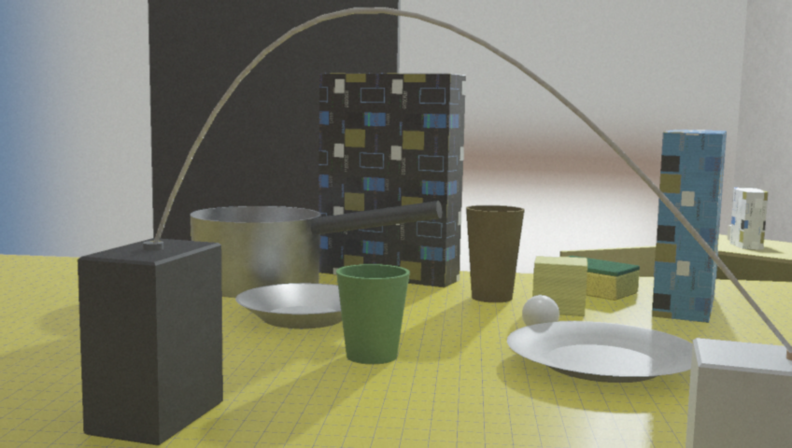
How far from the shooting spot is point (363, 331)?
30.09 inches

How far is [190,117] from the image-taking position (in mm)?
2831

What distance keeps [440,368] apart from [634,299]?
39.9 cm

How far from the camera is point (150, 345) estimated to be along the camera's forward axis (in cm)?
56.9

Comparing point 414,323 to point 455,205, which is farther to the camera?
point 455,205

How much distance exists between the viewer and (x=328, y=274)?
1.178 m

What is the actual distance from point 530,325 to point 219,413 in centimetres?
37.0

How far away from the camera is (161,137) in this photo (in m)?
2.850

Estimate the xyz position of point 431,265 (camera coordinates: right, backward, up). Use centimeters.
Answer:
(4.8, -111.0, -5.6)

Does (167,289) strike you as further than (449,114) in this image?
No

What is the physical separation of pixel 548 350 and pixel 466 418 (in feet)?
0.641

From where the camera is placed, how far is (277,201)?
2844 millimetres

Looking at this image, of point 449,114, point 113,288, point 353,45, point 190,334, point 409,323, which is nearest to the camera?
point 113,288

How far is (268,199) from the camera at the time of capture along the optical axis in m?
2.846

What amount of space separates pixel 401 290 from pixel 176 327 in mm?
239

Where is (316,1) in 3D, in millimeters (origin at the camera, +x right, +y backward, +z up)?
(-264, -2740, 736)

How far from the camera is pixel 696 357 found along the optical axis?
50.3 centimetres
